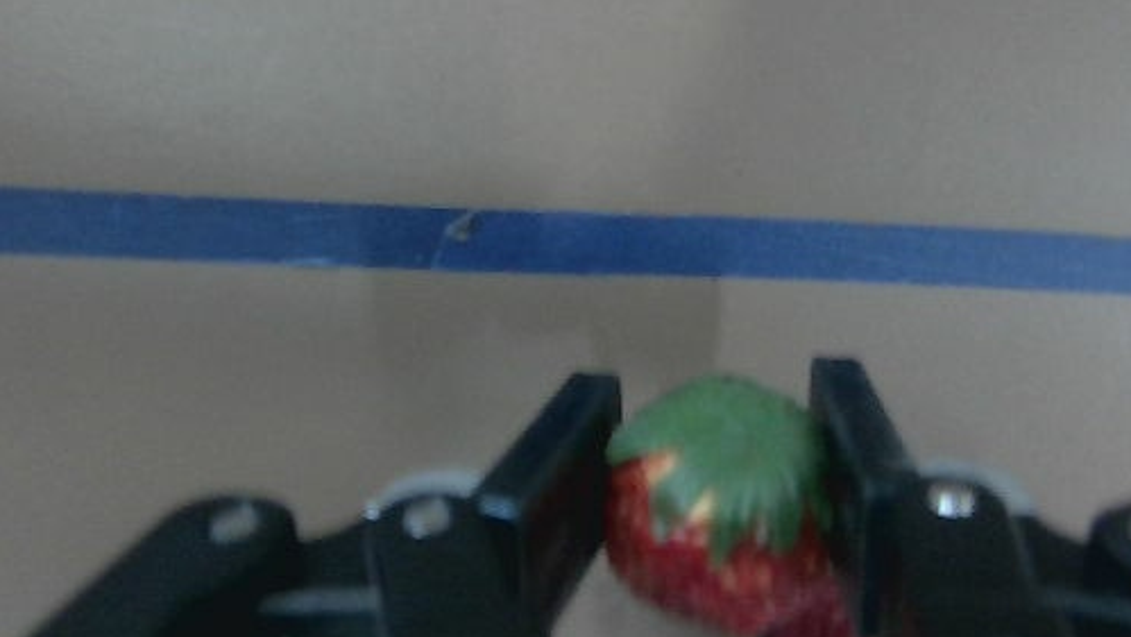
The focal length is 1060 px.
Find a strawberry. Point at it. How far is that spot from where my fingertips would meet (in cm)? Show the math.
Where the fingertips would meet: at (705, 431), depth ≈ 15.9 cm
Strawberry: at (715, 504), depth ≈ 13.8 cm
Ahead = object depth - fingertip depth = 13.8 - 15.9 = -2.1 cm
Right of the fingertips ≈ 0.0 cm
Down from the fingertips ≈ 0.4 cm
Straight-line distance = sqrt(ahead^2 + right^2 + down^2) = sqrt((-2.1)^2 + 0.0^2 + 0.4^2) = 2.1 cm
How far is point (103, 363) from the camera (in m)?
0.15
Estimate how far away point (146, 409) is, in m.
0.15
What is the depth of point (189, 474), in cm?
15.9
